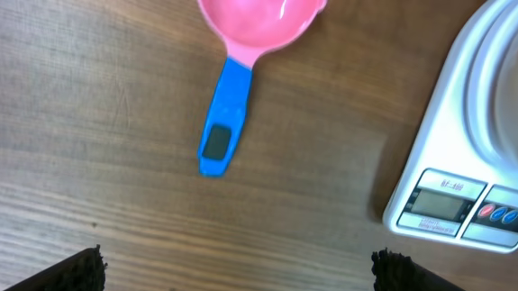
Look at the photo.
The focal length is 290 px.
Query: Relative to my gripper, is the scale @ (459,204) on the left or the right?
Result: Hmm, right.
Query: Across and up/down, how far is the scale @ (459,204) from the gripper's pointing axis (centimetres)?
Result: The sideways and vertical offset from the gripper's axis to the scale @ (459,204) is 18.2 cm right and 6.7 cm down.
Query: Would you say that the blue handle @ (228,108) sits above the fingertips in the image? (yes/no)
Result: Yes.
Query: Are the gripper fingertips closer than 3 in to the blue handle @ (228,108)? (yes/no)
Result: No
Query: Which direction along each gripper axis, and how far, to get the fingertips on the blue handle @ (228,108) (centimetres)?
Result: You'd move 1.1 cm left, 2.0 cm up and 11.5 cm forward.
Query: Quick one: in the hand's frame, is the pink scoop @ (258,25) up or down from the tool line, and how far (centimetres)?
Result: The TCP, moving up or down in the gripper's frame to center on the pink scoop @ (258,25), needs to go 6.9 cm up.
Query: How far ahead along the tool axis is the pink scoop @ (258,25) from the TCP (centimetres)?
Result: Something like 14.5 cm.
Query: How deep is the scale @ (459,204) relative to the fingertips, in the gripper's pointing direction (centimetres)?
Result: 13.5 cm more.
